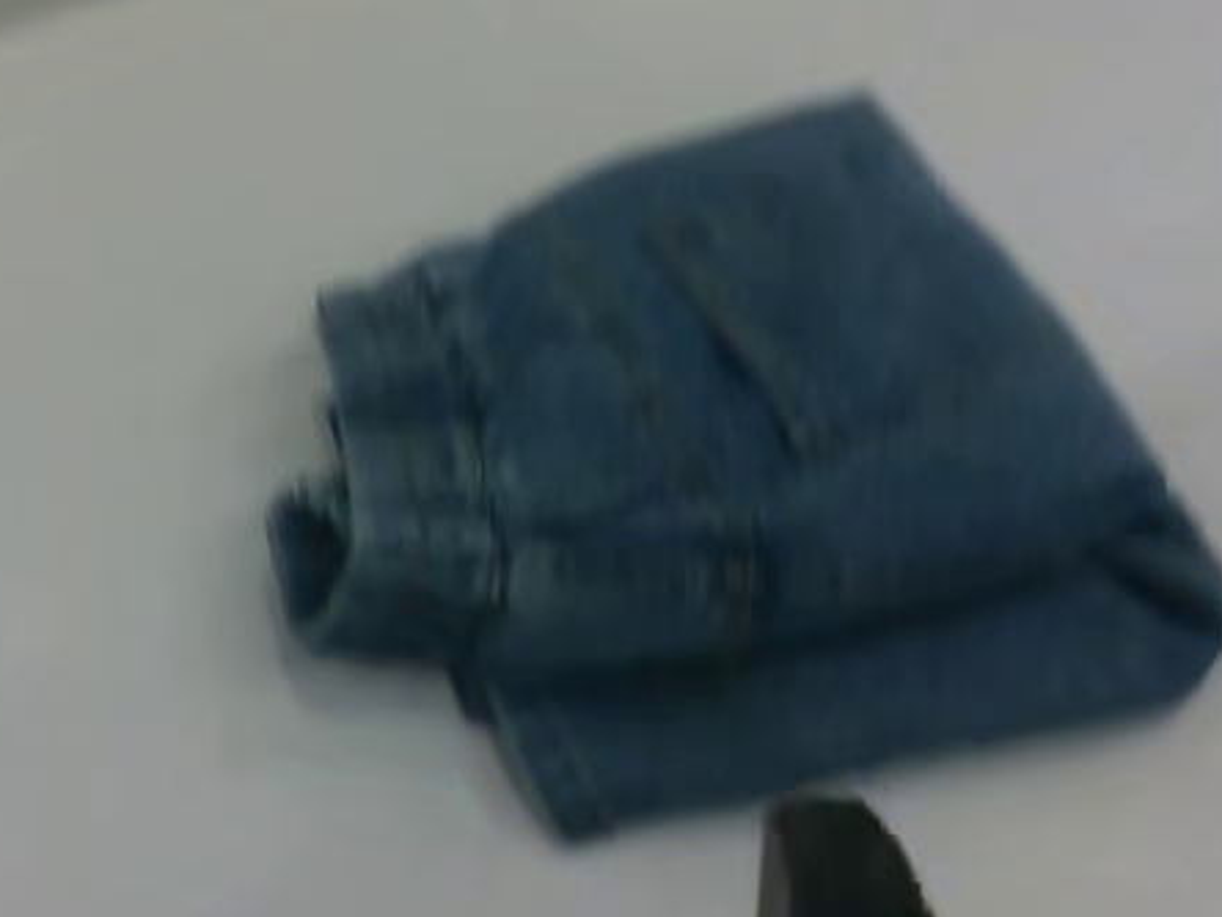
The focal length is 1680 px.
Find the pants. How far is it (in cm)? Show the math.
Position in the image: (744, 441)
Edges: (272, 566), (1105, 382)
Apparent size = √((1105 − 272)² + (566 − 382)²) = 853 px
Real size ≈ 27.0 cm
Depth = focal length × real size ÷ apparent size = 1680 × 27.0 ÷ 853 = 53.2 cm
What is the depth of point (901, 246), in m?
0.579
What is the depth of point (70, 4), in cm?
72.3
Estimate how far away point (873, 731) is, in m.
0.497
